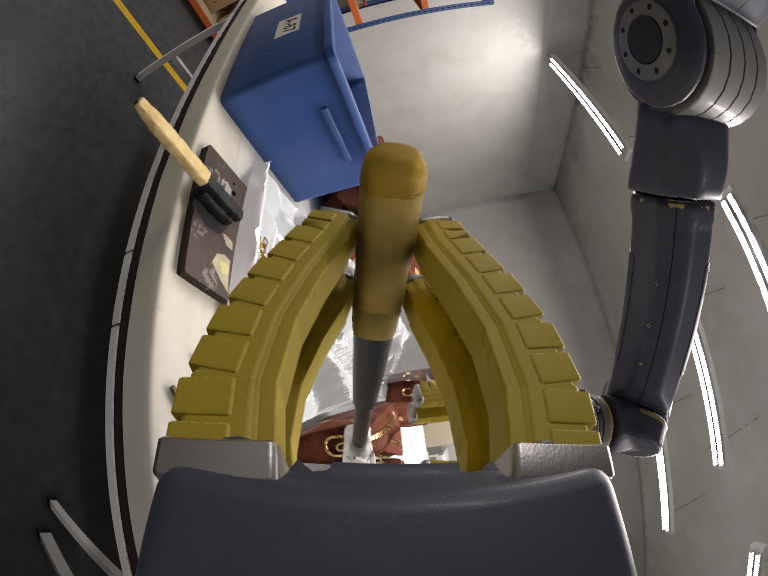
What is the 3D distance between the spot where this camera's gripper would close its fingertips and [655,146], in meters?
0.21

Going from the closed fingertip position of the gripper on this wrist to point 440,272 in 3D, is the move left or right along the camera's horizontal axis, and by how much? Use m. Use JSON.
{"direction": "right", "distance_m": 0.020}

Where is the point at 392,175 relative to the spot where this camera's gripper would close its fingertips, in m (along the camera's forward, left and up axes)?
(-0.043, -0.004, 0.024)

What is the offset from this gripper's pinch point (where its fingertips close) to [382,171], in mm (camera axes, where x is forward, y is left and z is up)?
(-43, -1, 26)

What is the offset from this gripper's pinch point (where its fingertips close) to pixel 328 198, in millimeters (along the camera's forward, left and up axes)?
(667, 138, 212)

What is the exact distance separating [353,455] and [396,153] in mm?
240

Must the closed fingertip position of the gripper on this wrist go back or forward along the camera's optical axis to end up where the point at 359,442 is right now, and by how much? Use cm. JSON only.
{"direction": "forward", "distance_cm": 10.1}

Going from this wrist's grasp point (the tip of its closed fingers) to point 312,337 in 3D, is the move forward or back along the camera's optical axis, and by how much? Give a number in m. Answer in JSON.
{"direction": "back", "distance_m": 0.027}

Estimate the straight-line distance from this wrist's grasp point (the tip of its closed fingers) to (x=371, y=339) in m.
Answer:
0.04

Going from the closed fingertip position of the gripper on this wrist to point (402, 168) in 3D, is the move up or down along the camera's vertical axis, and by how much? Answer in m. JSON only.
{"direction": "up", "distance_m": 0.027}

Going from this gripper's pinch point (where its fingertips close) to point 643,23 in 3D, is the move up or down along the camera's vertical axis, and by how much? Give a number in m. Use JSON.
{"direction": "up", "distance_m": 0.159}

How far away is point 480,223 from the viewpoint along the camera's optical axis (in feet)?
13.80

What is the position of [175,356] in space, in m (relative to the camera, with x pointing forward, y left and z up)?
(0.255, 0.185, -0.061)

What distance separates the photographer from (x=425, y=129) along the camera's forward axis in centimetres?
308.4

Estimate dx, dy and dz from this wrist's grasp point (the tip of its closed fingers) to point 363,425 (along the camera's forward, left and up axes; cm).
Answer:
(8.0, 1.4, -11.0)

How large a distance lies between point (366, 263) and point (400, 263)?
0.042ft

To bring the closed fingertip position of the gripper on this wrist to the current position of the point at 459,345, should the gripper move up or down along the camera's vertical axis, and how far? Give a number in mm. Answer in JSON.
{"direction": "down", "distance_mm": 33}

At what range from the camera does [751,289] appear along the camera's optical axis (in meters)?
1.13

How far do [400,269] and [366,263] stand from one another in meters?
0.01

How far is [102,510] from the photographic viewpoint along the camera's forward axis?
556mm
